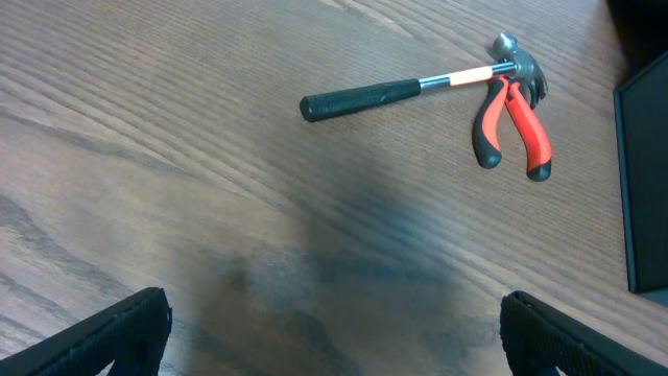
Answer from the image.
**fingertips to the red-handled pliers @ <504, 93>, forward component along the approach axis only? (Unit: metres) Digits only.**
0.179

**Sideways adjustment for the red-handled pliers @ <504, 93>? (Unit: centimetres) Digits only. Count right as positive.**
+12.2

